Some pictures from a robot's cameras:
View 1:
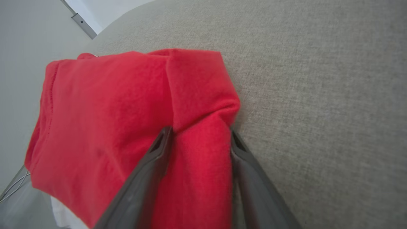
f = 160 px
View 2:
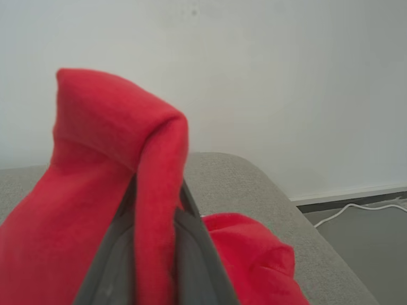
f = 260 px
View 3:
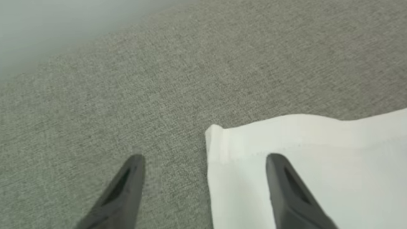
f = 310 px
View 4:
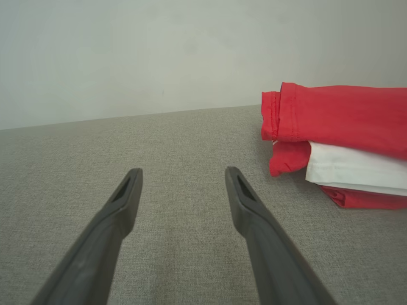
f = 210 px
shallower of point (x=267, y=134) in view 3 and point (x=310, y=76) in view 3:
point (x=267, y=134) in view 3
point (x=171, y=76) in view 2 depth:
19.0 inches
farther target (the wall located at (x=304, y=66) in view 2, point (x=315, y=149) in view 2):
point (x=315, y=149) in view 2
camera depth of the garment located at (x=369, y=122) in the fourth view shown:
7.9 inches
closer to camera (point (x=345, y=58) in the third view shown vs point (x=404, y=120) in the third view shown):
point (x=404, y=120) in the third view shown
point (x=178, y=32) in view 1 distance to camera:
6.5 inches
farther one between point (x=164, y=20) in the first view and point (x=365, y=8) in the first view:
point (x=164, y=20) in the first view
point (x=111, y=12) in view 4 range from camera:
18.9 inches
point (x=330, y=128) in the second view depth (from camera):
26.0 inches
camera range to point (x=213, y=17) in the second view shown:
17.9 inches
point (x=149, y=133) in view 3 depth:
5.6 inches
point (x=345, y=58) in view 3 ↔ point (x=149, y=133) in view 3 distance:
4.7 inches
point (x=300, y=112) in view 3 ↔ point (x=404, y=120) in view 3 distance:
2.1 inches
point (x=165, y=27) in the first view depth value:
7.3 inches
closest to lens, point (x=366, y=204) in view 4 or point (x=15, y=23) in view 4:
point (x=366, y=204) in view 4
